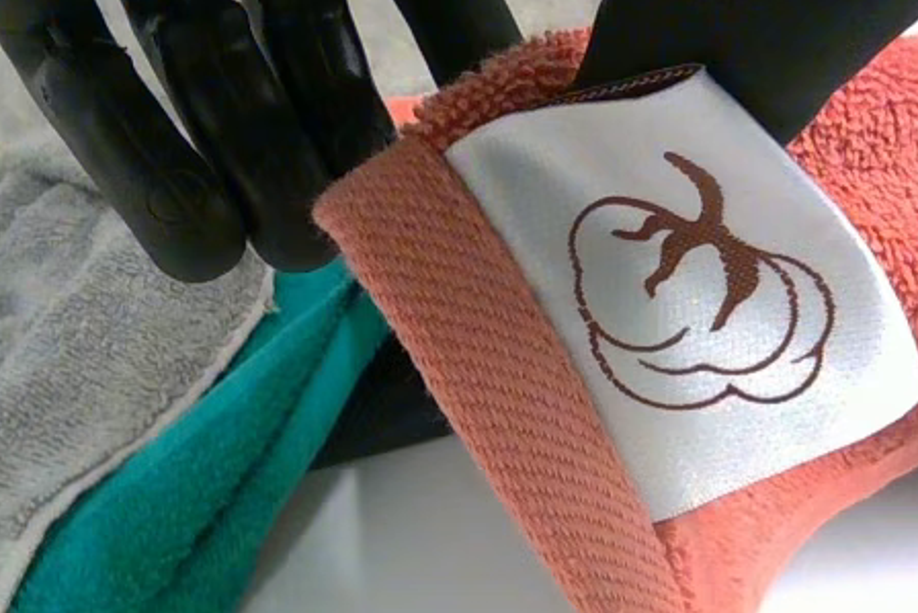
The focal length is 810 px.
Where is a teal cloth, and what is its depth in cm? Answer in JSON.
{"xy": [138, 579], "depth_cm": 21.6}
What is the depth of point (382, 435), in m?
0.286
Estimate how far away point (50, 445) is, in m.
0.253
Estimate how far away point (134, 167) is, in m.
0.118
